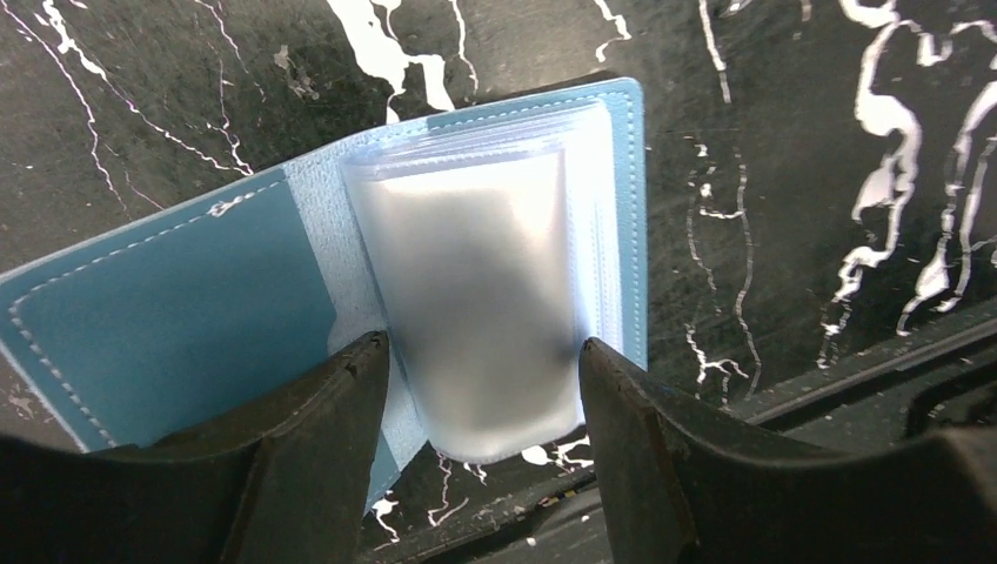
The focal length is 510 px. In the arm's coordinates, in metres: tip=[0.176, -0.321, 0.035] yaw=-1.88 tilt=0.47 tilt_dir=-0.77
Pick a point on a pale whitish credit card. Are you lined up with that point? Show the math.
Pale whitish credit card: pixel (470, 294)
Spot straight below the gripper: (481, 347)
Offset right in the picture ≈ -0.004 m
Offset up in the picture ≈ 0.023 m
Picture right, in the arm's axes = (cos(yaw), sin(yaw)) = (cos(-1.88), sin(-1.88)) = (-0.304, -0.953)
Picture up, in the arm's axes = (-sin(yaw), cos(yaw)) = (0.953, -0.304)
Move = offset right · picture right + offset up · picture up = -0.004 · (-0.304, -0.953) + 0.023 · (0.953, -0.304) = (0.023, -0.003) m
Goal = tip + move = (0.176, -0.321) + (0.023, -0.003) = (0.199, -0.324) m
Length of the move = √(0.023² + (-0.003)²) = 0.023 m
Lined up (within 0.02 m)? 0.023 ≥ 0.02, so no
